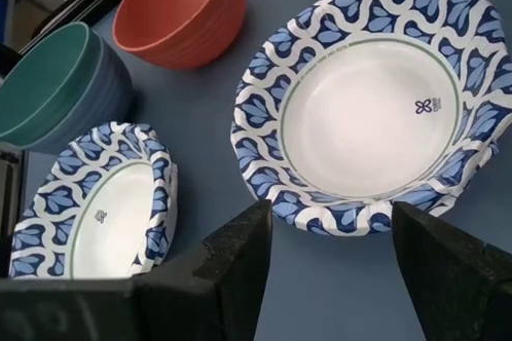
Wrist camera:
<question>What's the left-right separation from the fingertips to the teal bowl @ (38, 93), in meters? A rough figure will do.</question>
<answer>0.33 meters to the left</answer>
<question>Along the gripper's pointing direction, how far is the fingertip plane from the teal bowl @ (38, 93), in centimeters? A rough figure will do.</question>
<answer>30 centimeters</answer>
